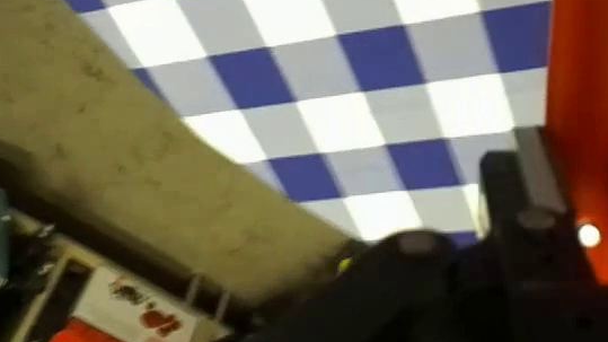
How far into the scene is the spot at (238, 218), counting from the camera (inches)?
71.0 in
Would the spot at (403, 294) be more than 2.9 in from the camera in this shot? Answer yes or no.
yes
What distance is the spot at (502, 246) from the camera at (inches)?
4.9 in
